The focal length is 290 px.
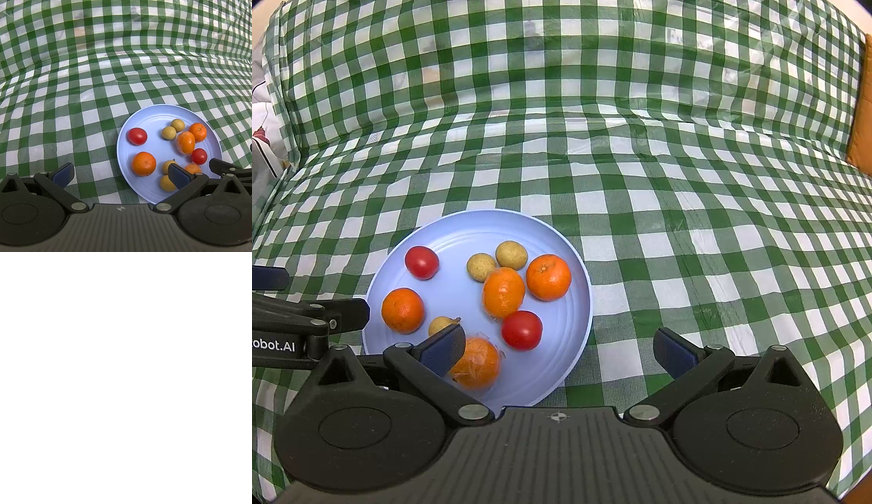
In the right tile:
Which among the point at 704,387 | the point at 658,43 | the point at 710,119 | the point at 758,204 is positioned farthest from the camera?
the point at 710,119

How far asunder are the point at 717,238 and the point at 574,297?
181mm

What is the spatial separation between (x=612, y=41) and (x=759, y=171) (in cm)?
32.8

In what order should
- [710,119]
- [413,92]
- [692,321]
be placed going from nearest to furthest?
[692,321] → [413,92] → [710,119]

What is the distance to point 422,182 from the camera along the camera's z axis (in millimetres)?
339

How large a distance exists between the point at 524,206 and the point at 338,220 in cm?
26.5

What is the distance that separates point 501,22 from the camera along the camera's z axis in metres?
0.350

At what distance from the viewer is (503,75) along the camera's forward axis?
41.6 cm

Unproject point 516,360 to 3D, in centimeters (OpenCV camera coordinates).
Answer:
(-3.3, 7.8, 21.1)

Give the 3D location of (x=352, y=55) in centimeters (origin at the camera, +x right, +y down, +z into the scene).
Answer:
(-37.7, -37.1, 32.1)

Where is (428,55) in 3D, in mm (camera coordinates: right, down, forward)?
(-226, -350, 369)

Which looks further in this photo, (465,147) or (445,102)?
(445,102)

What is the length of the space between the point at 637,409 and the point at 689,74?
1.829ft

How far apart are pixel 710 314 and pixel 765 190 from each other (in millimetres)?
261

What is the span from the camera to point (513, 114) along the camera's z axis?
43.1 cm

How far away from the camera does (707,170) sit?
36.3cm

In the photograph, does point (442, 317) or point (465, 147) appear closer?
point (442, 317)

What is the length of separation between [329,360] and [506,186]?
29.0 centimetres

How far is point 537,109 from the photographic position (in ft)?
1.460

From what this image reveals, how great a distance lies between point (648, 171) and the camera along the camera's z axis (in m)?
0.349

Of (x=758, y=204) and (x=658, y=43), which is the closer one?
(x=758, y=204)

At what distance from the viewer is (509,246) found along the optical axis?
0.252m

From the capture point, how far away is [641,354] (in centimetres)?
21.5
